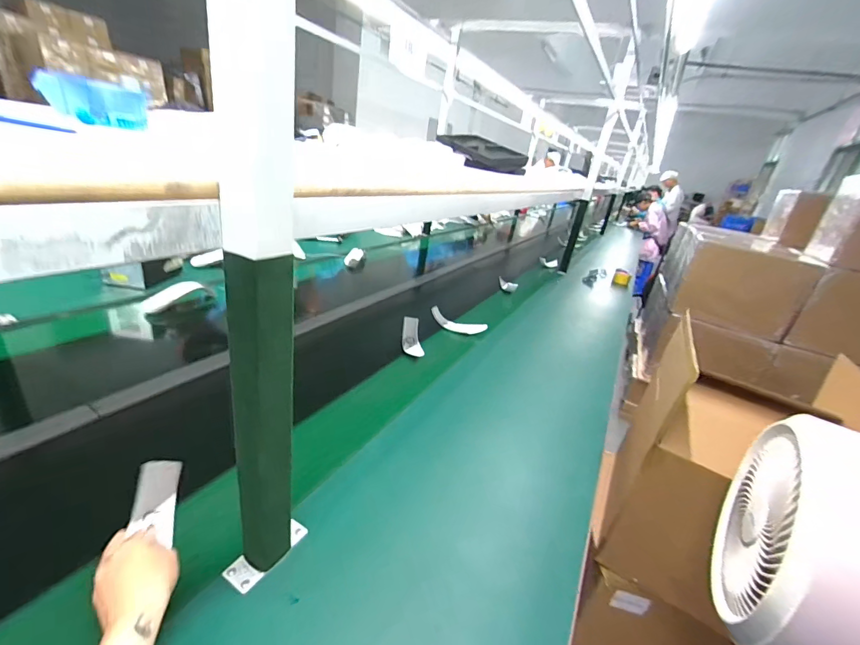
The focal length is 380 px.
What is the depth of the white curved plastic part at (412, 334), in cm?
109.5
